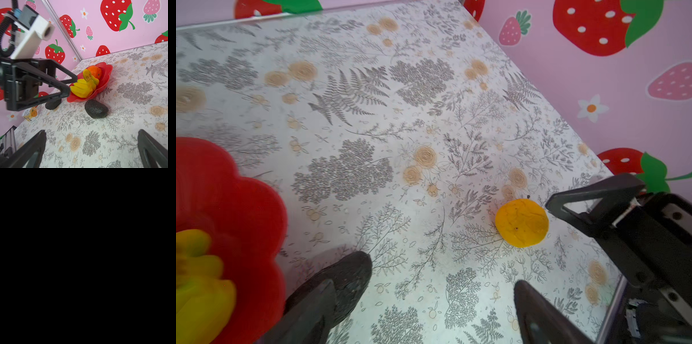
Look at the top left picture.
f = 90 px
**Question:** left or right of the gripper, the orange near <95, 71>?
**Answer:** Right

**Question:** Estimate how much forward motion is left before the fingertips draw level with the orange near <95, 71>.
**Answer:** 13.3 inches

